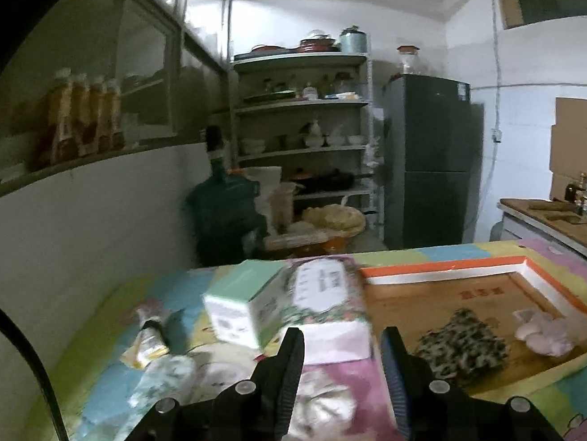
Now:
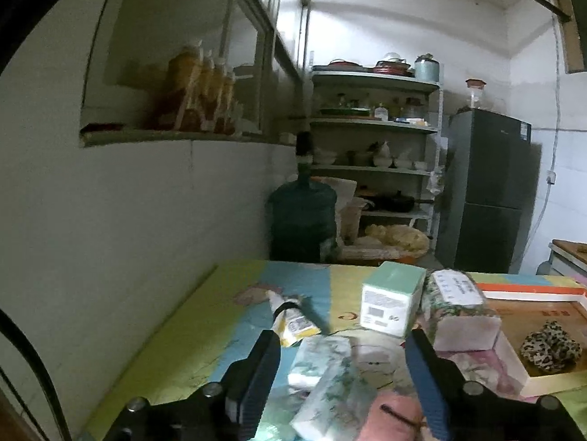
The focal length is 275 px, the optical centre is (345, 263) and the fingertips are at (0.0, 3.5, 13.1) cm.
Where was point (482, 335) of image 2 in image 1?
[345, 343]
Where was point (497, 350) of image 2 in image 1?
[376, 360]
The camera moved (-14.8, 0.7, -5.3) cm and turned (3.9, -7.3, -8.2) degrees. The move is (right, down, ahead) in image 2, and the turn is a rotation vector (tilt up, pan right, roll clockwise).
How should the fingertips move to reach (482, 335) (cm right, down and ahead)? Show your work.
Same point in image 1: (345, 343)
Lens distortion: too large to triangulate
Estimated depth ≈ 29.9 cm
Right of the camera ≈ 16.9 cm
Down from the camera ≈ 8.9 cm
From the fingertips = (right, down, depth) - fingertips = (16.9, 8.9, 29.9) - (0.0, 3.5, 13.1) = (16.9, 5.4, 16.8) cm
If I closed now, would that point be between the fingertips? no
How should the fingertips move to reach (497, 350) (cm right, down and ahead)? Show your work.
Same point in image 1: (376, 360)
Lens distortion: too large to triangulate
Estimated depth ≈ 29.6 cm
Right of the camera ≈ 19.3 cm
Down from the camera ≈ 11.1 cm
From the fingertips = (right, down, depth) - fingertips = (19.3, 11.1, 29.6) - (0.0, 3.5, 13.1) = (19.3, 7.6, 16.5) cm
If I closed now, would that point be between the fingertips? no
